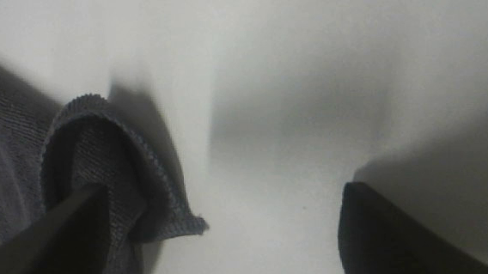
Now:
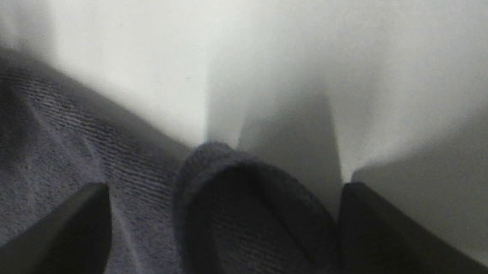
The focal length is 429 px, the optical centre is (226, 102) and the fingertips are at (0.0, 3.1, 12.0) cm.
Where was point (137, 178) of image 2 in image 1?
[14, 125]
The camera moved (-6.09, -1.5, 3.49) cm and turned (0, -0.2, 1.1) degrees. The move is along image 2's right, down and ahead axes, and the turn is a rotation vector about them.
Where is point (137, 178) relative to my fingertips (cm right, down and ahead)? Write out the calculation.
Match in image 1: (14, 125)
Lens distortion: small
Corrected for the turn = (14, 125) rotated by (0, 0.2, -1.1) degrees = (16, 129)
Shift in x = 16 - 137 = -121 px
Pixels from centre = 16 - 226 = -210 px
Depth = (focal length * move right - pixels from centre * move ahead) / shift = (429 * (-6.09) - (-210) * 3.49) / (-121) = (-2612.61 - (-732.9)) / (-121) = -1879.71 / (-121) = 15.5 cm
Right of the camera = (x - centre x) * depth / focal length = (137 - 226) * 15.5 / 429 = -3.2 cm
Down from the camera = (y - centre y) * depth / focal length = (178 - 102) * 15.5 / 429 = 2.7 cm
Offset = (right, down, depth) - fingertips = (-3.2, 2.7, 15.5) - (0.0, 3.1, 12.0) = (-3.2, -0.4, 3.5) cm
Would the fingertips close on that exact spot? no
